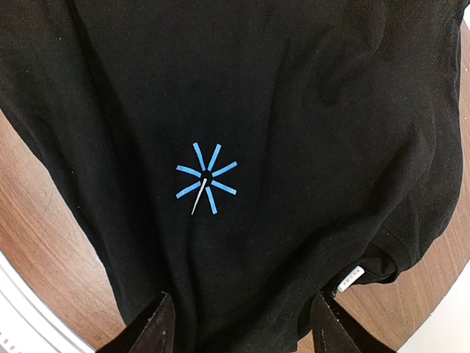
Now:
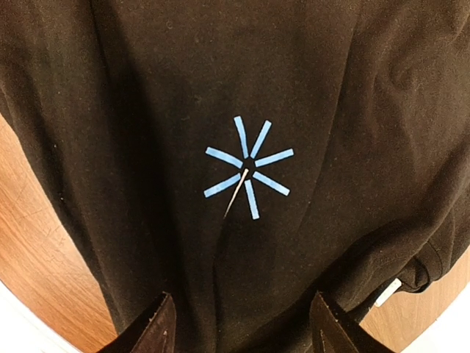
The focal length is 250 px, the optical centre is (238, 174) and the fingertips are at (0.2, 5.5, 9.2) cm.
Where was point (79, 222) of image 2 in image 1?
[91, 223]
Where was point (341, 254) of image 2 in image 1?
[297, 245]
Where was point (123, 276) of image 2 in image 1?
[126, 267]
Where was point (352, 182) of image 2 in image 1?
[295, 184]
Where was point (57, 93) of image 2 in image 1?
[74, 136]
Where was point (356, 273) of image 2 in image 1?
[310, 259]
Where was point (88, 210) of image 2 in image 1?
[98, 212]
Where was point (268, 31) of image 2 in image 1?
[214, 81]
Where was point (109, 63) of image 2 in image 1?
[108, 114]
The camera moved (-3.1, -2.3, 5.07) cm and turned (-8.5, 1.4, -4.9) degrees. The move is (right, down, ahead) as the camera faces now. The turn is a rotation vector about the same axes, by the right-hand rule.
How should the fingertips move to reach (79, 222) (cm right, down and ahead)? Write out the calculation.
Same point in image 1: (91, 223)
Lens distortion: noticeable, but triangulation still works here
Corrected for the turn = (91, 223) rotated by (8.5, -1.4, 4.9) degrees = (83, 173)
Parallax in y = 173 - 222 = -49 px
Pixels from centre = 173 - 174 = -1 px
Depth = (focal length × move down - pixels from centre × move ahead) / parallax = (250 × (-2.3) - (-1) × 5.07) / (-49) = (-575 - (-5.07)) / (-49) = -569.93 / (-49) = 11.6 cm
Right of the camera ≈ -8.7 cm
Down from the camera ≈ 2.6 cm
From the fingertips = (right, down, depth) - fingertips = (-8.7, 2.6, 11.6) - (0.2, 5.5, 9.2) = (-8.9, -2.9, 2.4) cm
Between the fingers? no
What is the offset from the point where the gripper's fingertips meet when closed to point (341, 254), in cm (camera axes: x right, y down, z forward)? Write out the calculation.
Same point in image 1: (297, 245)
Lens distortion: too large to triangulate
Depth ≈ 15.6 cm
Right of the camera ≈ 7.0 cm
Down from the camera ≈ 5.5 cm
From the fingertips = (right, down, depth) - fingertips = (7.0, 5.5, 15.6) - (0.2, 5.5, 9.2) = (6.8, 0.0, 6.4) cm
Between the fingers? no
